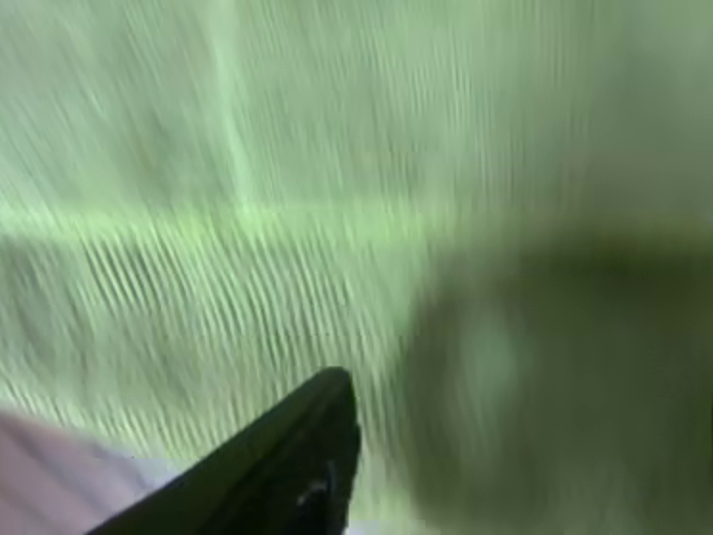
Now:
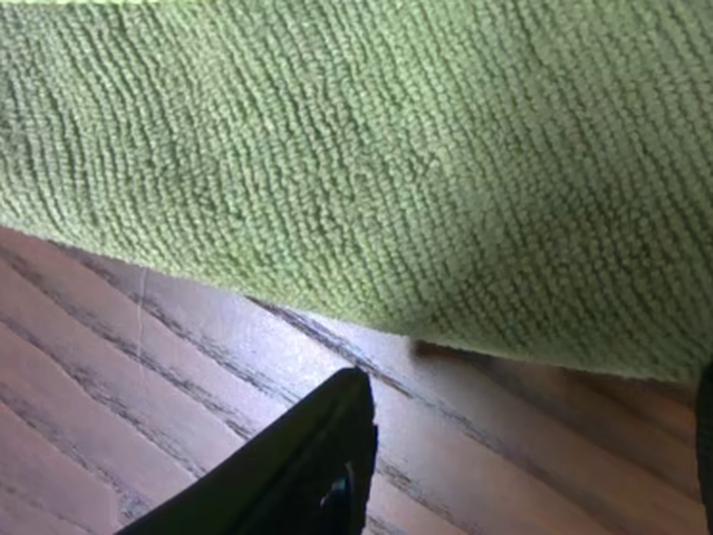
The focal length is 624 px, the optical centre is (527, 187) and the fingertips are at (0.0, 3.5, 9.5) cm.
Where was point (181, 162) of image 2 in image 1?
[174, 371]
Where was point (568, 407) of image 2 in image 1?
out of view
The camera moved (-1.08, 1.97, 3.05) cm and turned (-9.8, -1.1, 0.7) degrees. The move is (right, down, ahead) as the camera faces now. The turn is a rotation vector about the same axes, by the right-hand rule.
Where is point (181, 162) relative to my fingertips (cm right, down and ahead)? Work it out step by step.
Match in image 1: (174, 371)
Lens distortion: small
Corrected for the turn = (174, 371) rotated by (9.8, 1.1, -0.7) degrees = (203, 262)
Shift in y = 262 - 162 = 100 px
Pixels from centre = 262 - 187 = 75 px
Depth = (focal length × move down - pixels from centre × move ahead) / shift = (624 × 1.97 - 75 × 3.05) / 100 = (1229.28 - 228.75) / 100 = 1000.53 / 100 = 10.0 cm
Right of the camera = (x - centre x) × depth / focal length = (181 - 527) × 10.0 / 624 = -5.5 cm
Down from the camera = (y - centre y) × depth / focal length = (162 - 187) × 10.0 / 624 = -0.4 cm
Offset = (right, down, depth) - fingertips = (-5.5, -0.4, 10.0) - (0.0, 3.5, 9.5) = (-5.5, -3.9, 0.5) cm
Would closing now pinch that exact spot? no
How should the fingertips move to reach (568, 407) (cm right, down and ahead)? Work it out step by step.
Match in image 1: out of view, so can't triangulate
Depth by eye ≈ 10.8 cm
Right of the camera = (x - centre x) × depth / focal length = (568 - 527) × 10.8 / 624 = 0.7 cm
Down from the camera = (y - centre y) × depth / focal length = (407 - 187) × 10.8 / 624 = 3.8 cm
Offset = (right, down, depth) - fingertips = (0.7, 3.8, 10.8) - (0.0, 3.5, 9.5) = (0.7, 0.3, 1.3) cm
Would closing now pinch that exact spot? maybe
